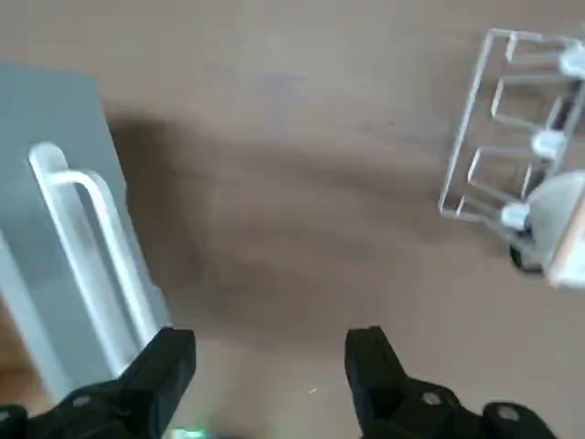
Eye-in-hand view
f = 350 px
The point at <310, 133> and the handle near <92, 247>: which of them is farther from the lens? The point at <310, 133>.
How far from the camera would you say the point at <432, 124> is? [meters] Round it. 0.46 meters.
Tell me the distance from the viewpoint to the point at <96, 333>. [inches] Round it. 11 inches.
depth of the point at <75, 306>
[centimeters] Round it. 26 centimeters.
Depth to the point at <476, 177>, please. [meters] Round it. 0.47 meters.
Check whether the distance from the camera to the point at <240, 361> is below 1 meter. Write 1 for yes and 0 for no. 1
